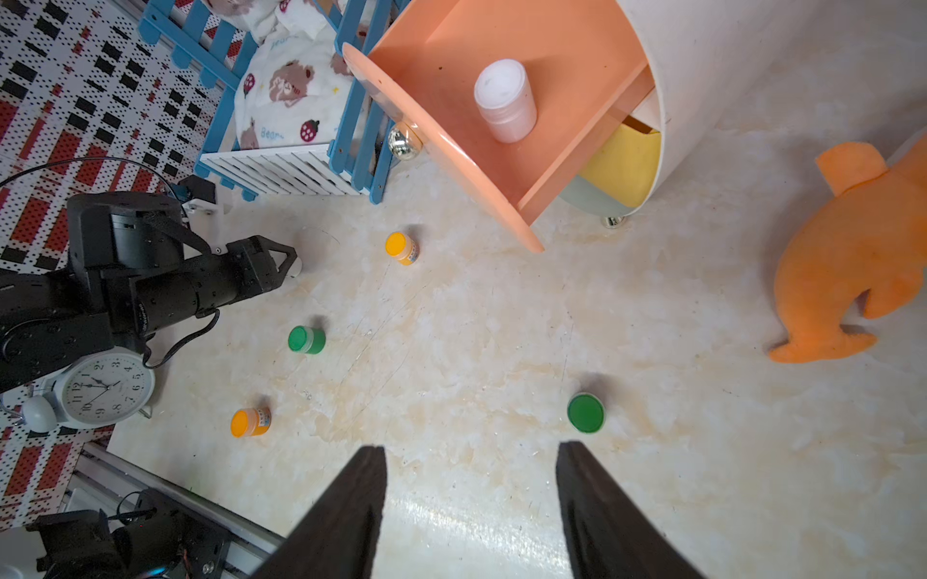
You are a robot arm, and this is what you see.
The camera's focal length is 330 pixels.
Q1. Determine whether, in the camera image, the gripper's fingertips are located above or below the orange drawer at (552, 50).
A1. In the camera image, the gripper's fingertips are below the orange drawer at (552, 50).

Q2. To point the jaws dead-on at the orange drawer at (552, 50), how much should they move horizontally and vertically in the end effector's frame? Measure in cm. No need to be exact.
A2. You'd move 6 cm to the right and 12 cm up.

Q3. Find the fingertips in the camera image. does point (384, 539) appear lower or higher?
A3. Point (384, 539) is lower in the camera image.

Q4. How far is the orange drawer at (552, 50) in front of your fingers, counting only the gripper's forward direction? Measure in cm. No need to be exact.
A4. Around 21 cm forward.

